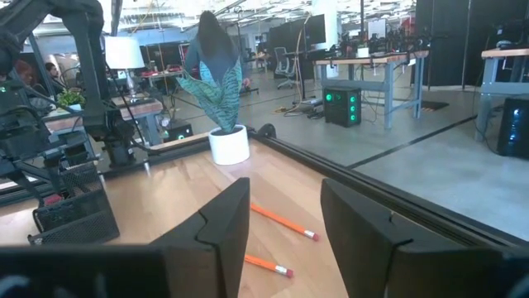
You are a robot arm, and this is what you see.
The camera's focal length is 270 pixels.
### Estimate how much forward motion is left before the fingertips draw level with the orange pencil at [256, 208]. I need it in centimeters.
30.0 cm

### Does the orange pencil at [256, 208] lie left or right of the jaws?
left

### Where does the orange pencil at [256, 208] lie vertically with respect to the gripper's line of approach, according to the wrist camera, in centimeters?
20.1 cm down

